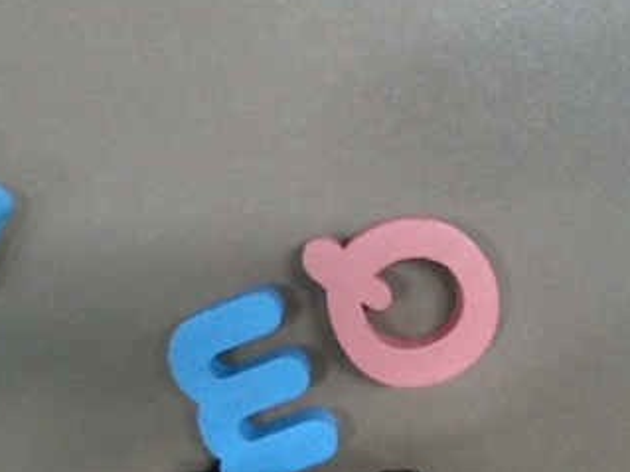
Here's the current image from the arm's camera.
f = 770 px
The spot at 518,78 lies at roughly 14.3 cm from the camera.
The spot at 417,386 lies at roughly 14.7 cm from the camera.
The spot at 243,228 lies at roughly 15.1 cm from the camera.
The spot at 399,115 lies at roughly 14.6 cm from the camera.
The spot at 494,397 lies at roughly 15.4 cm from the camera.
